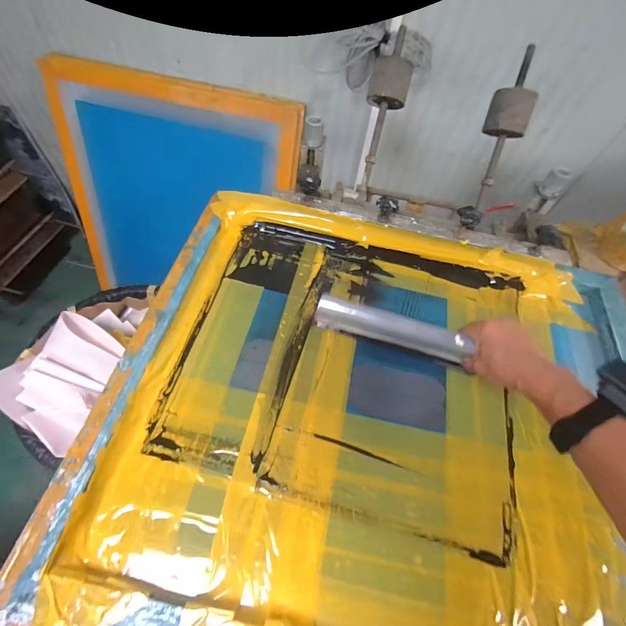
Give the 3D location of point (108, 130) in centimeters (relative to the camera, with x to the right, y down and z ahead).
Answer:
(-69.0, -61.6, 115.1)

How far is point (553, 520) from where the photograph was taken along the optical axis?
0.476m

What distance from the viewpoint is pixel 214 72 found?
1.002 m

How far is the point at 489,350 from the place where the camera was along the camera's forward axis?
436 millimetres

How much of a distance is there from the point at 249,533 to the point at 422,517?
234 millimetres

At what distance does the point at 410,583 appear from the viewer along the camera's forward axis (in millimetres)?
422

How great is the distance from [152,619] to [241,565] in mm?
102

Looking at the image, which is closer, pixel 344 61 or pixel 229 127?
pixel 344 61

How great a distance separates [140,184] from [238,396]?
1.086 metres

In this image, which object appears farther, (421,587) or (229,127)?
(229,127)

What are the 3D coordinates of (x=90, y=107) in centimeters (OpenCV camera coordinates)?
(-72.1, -66.7, 110.7)

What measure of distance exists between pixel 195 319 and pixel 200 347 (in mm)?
59

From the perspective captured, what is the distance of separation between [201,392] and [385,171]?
0.972 m

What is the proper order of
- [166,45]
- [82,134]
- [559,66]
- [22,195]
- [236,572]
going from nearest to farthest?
1. [236,572]
2. [559,66]
3. [166,45]
4. [82,134]
5. [22,195]

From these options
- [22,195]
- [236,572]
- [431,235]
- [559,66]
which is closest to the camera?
[236,572]

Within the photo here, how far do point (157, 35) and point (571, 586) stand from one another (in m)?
1.509

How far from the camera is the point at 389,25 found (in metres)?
0.763

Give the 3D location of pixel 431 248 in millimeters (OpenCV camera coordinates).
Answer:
(237, -128, 680)

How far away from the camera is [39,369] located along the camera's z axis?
0.779 m

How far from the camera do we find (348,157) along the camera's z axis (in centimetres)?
109.4

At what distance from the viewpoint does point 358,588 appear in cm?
41.6

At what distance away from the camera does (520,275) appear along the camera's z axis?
68.0 centimetres

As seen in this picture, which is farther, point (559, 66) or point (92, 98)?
point (92, 98)
